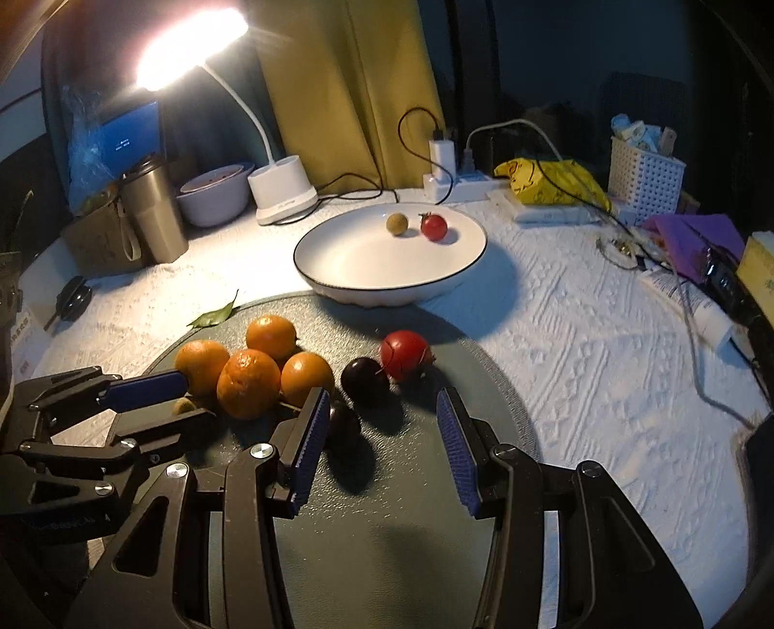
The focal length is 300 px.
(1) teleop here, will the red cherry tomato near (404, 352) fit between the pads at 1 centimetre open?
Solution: no
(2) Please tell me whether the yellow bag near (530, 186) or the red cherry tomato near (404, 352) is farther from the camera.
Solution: the yellow bag
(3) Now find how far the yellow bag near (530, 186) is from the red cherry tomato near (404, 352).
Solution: 27.6 centimetres
